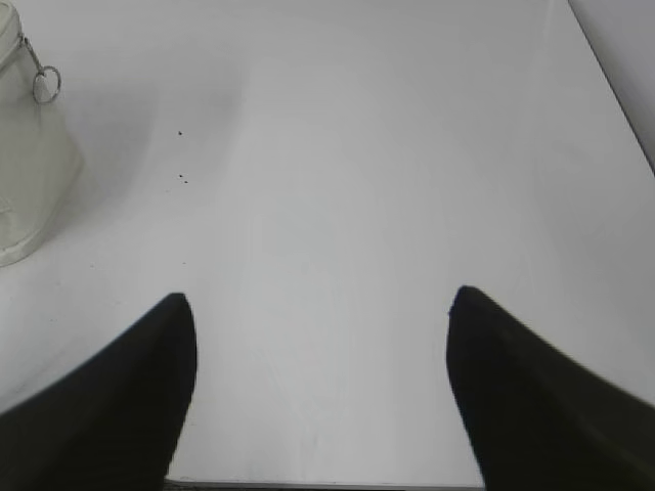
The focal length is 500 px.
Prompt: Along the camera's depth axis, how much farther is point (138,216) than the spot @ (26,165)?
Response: approximately 64 mm

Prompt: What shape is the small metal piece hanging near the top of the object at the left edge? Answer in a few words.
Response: A round ring

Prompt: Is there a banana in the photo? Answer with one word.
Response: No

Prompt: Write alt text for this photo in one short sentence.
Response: Two dark gripper fingers reach over a mostly bare white surface, with a pale container partly in view at the left.

